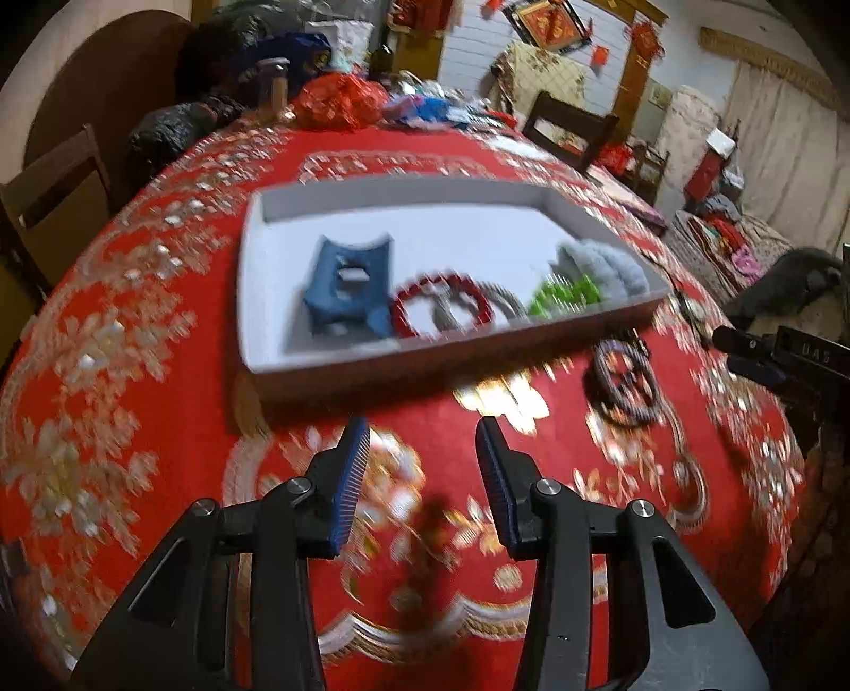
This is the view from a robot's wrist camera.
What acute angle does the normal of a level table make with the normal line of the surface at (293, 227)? 3 deg
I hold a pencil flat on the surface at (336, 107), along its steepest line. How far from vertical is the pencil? 40 deg
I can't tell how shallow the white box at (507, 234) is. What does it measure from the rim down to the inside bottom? 0.03 meters
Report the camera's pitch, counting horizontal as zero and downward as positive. 48 deg
